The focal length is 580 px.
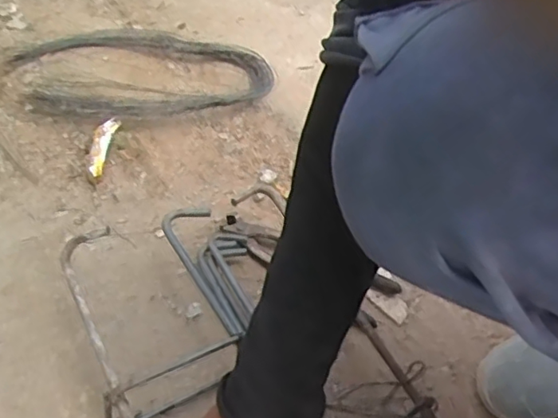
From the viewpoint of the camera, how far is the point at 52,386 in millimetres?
521

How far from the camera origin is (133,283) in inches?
24.42

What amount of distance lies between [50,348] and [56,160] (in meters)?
0.304

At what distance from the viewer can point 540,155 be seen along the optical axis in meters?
0.193

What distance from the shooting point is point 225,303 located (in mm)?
587

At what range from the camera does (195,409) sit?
1.665 feet

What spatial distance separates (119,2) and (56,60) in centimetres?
27.6

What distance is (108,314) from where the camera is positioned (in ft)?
1.949

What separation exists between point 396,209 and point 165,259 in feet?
1.503

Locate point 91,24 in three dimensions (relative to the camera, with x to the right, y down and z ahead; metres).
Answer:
(-0.332, -0.327, 1.009)

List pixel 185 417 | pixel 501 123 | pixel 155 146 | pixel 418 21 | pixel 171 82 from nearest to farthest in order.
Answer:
pixel 501 123
pixel 418 21
pixel 185 417
pixel 155 146
pixel 171 82

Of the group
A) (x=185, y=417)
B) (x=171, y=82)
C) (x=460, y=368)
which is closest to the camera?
(x=185, y=417)

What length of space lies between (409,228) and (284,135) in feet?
1.958

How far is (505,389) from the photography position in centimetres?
50.0

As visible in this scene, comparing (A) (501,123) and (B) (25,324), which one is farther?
(B) (25,324)

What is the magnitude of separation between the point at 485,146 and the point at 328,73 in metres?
0.179

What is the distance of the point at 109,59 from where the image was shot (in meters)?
0.902

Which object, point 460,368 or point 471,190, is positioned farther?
point 460,368

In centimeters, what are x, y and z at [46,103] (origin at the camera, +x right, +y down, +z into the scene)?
(-33.3, -15.1, 81.9)

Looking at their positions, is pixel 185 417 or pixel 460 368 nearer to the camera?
pixel 185 417

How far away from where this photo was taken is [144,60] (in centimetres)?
93.7

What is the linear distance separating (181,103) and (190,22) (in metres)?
0.254

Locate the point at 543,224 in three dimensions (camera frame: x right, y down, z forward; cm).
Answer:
(9.1, 0.5, 20.0)
